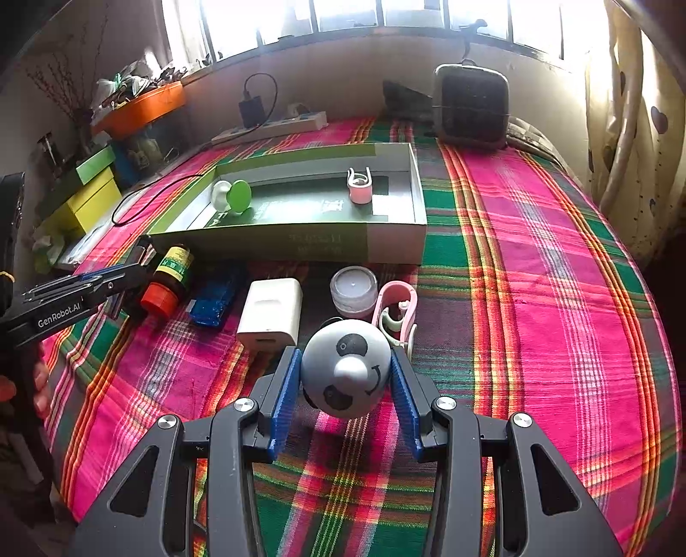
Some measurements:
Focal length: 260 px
Query: Determine whether the round grey-white panda-face toy seen at 346,358 is narrower than 2 cm.
Result: No
Query: Is the pink-and-green plaid cloth seen at 537,316 or the round grey-white panda-face toy seen at 346,358 the nearer one?
Result: The round grey-white panda-face toy
